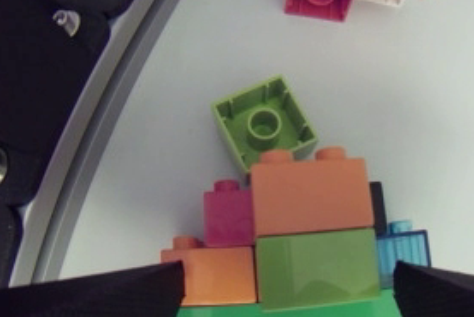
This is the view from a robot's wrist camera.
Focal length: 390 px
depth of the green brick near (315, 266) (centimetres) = 10.0
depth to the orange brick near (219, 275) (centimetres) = 11.9
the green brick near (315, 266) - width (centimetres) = 1.9
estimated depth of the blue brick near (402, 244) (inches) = 5.4
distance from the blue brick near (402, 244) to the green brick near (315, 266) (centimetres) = 5.1
